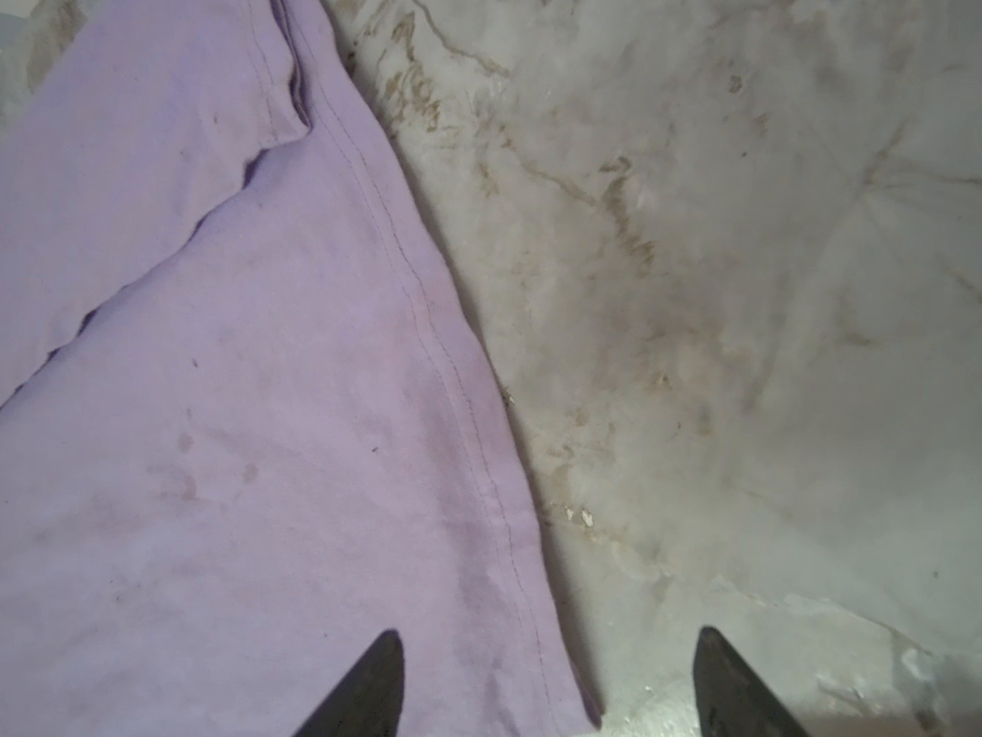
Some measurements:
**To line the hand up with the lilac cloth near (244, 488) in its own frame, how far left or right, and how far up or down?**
left: 5.2 inches / down: 1.4 inches

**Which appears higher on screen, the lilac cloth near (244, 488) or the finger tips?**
the lilac cloth near (244, 488)

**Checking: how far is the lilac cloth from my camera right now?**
~7.7 inches

